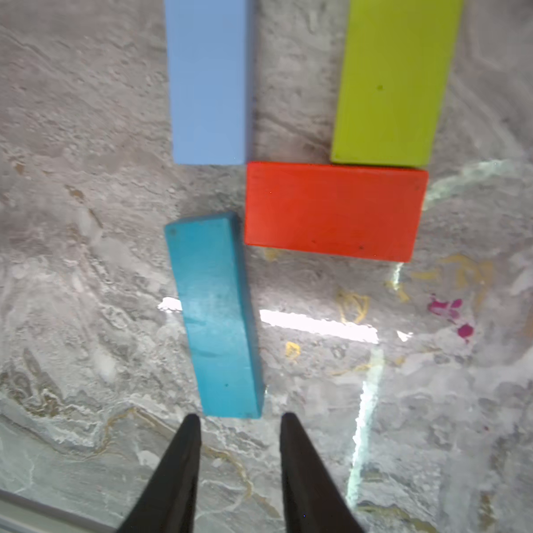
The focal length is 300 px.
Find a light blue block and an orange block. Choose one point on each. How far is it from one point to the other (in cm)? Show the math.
Light blue block: at (205, 243), depth ≈ 12.3 cm
Orange block: at (332, 209), depth ≈ 10.6 cm
Offset across the image ≈ 4.8 cm
Depth offset = 12.3 - 10.6 = 1.7 cm
Distance = √(offset across the image² + depth offset²) = √(4.8² + 1.7²) = 5.1 cm
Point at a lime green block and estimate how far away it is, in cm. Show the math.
Position in the image: (401, 36)
Edge pixels: (342, 74), (444, 87)
Span in the image = √((444 - 342)² + (87 - 74)²) = 103 px
True span ≈ 3.0 cm
Distance from the camera = focal length × true span / span in the image = 300 × 3.0 / 103 = 8.7 cm
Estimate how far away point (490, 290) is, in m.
0.114
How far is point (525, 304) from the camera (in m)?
0.112
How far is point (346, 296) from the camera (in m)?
0.129
